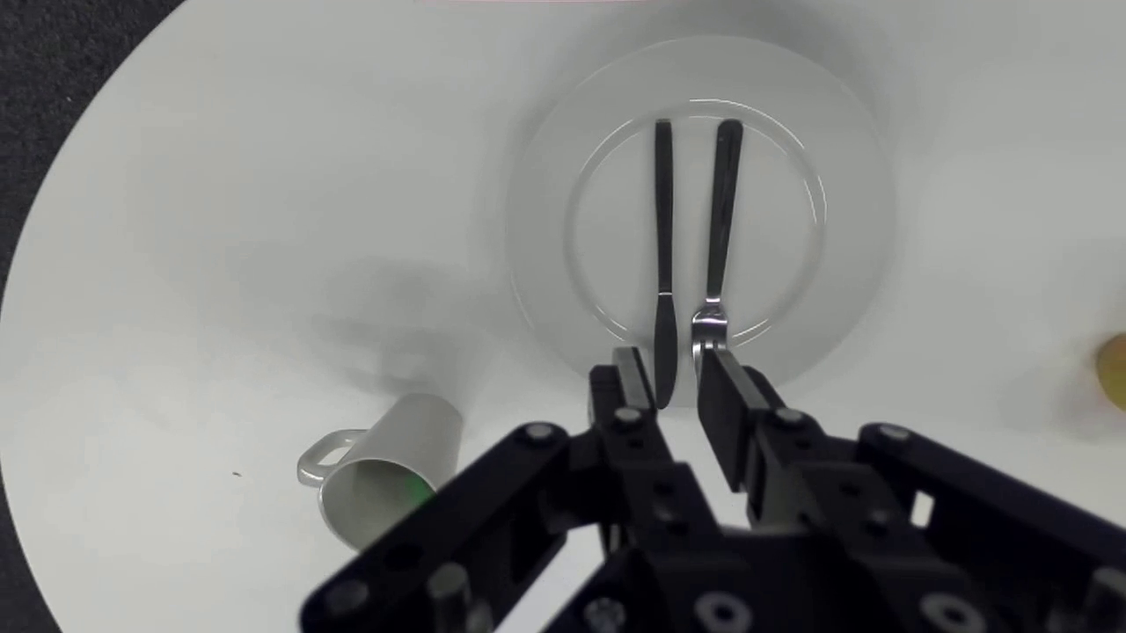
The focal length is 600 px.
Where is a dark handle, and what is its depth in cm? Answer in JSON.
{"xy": [728, 137], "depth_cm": 39.1}
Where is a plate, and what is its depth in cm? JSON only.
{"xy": [815, 194], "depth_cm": 40.0}
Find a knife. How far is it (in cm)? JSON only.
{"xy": [666, 354], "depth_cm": 44.6}
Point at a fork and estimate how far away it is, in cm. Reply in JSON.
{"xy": [709, 319], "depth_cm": 43.5}
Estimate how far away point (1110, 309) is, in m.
0.425
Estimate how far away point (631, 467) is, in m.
0.102
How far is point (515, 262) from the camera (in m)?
0.418
